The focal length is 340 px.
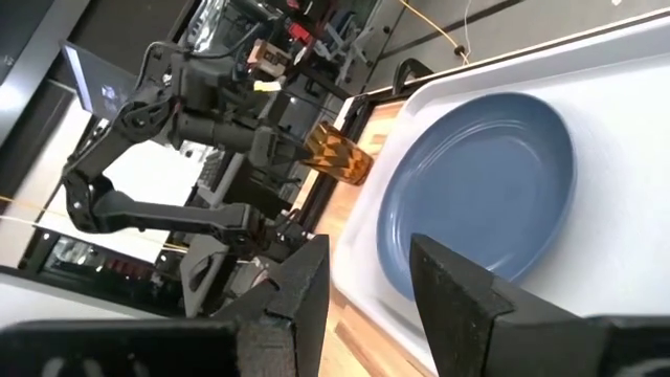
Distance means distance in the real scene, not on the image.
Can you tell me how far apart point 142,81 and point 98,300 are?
318.8 centimetres

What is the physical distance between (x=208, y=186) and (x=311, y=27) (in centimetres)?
155.8

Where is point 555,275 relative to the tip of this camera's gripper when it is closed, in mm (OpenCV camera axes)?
(169, 55, 173)

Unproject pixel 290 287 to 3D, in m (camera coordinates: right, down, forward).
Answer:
(-0.010, 0.020, 0.069)

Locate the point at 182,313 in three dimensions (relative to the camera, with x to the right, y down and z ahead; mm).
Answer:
(-1502, 1184, 3189)

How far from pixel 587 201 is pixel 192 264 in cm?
119.8

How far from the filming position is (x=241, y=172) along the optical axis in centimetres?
100.2

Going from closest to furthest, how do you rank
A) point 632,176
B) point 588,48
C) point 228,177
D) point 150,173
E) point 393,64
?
point 632,176 < point 588,48 < point 228,177 < point 150,173 < point 393,64

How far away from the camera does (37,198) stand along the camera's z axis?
2535 mm

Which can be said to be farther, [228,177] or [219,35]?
[219,35]

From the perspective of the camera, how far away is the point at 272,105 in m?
1.044

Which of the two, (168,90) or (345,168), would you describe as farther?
(345,168)

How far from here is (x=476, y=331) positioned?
6.4cm

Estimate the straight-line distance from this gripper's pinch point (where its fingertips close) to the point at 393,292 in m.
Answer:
0.343

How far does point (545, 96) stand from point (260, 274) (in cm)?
69.0

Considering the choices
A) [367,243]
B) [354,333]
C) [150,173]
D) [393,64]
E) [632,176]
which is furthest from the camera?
[393,64]

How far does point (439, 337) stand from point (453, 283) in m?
0.018

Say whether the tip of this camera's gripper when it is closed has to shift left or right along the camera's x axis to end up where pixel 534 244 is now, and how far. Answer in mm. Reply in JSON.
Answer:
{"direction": "right", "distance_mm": 156}

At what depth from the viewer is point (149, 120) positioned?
1.551 feet

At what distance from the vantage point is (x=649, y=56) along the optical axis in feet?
0.971

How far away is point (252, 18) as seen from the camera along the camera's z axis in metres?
3.315

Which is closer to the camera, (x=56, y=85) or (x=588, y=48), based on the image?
(x=588, y=48)

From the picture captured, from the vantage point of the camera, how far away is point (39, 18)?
2.511 meters

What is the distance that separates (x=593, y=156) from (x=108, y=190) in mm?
717

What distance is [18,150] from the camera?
2500 millimetres

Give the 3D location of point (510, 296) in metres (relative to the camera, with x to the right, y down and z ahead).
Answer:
(0.033, 0.021, 0.066)

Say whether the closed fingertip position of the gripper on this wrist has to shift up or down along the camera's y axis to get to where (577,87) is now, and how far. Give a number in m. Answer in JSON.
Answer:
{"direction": "up", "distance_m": 0.122}
